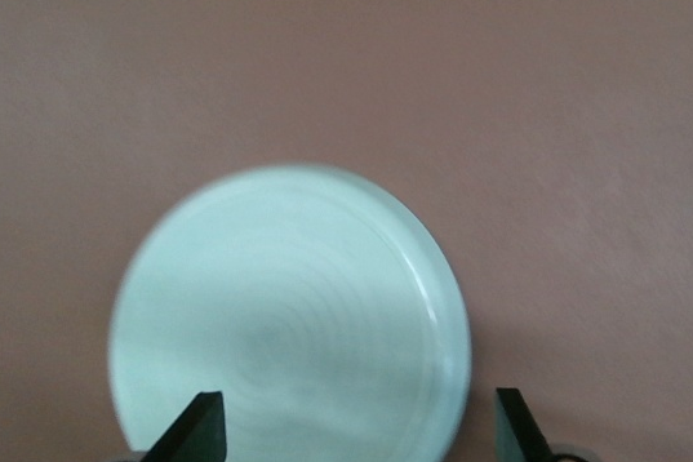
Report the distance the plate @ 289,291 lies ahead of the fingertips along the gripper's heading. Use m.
0.065 m.
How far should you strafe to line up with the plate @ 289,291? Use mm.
36 mm left.
